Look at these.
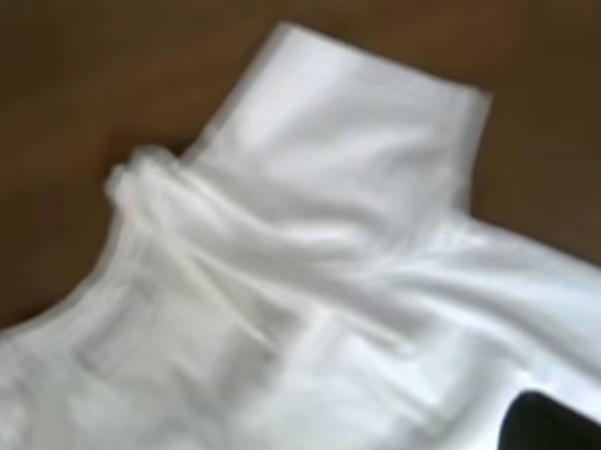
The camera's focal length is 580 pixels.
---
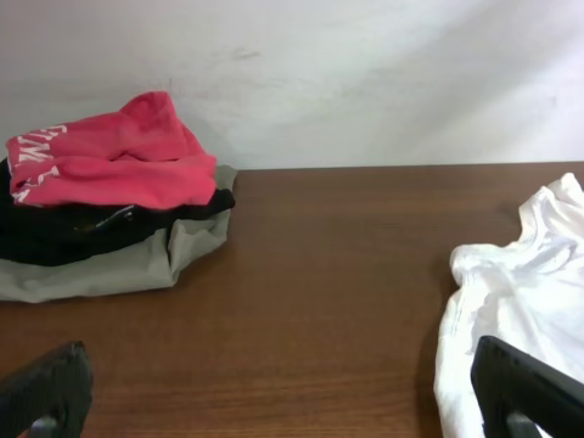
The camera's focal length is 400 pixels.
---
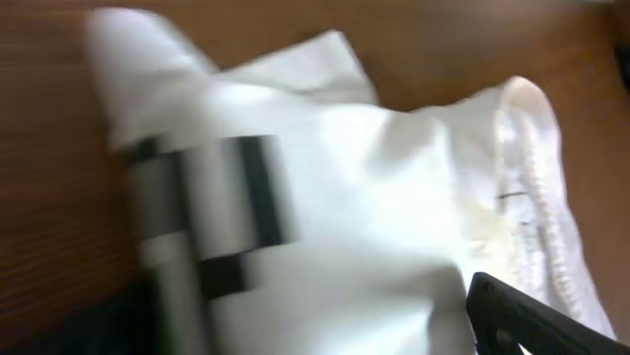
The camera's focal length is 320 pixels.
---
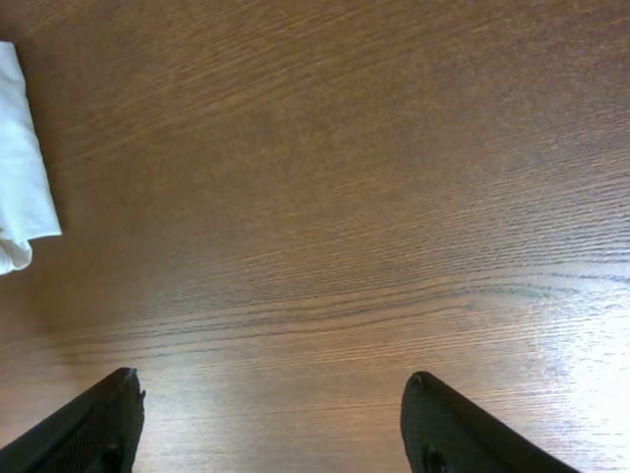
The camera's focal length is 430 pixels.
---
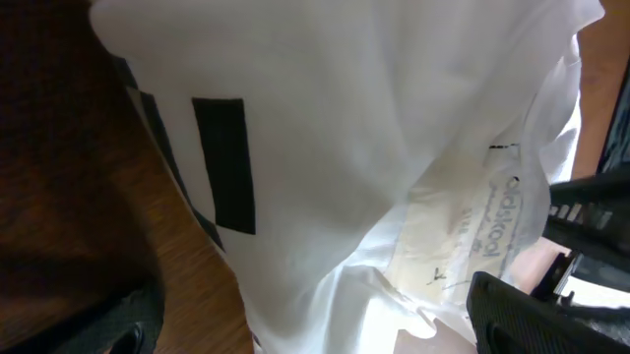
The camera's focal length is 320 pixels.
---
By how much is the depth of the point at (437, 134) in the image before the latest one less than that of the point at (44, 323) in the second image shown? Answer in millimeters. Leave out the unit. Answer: 69
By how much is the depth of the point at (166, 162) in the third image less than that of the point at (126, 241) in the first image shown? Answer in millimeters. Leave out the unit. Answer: 304
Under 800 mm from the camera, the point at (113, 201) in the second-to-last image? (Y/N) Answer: Y
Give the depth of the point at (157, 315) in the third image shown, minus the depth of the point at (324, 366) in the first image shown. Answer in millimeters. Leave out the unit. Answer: -284
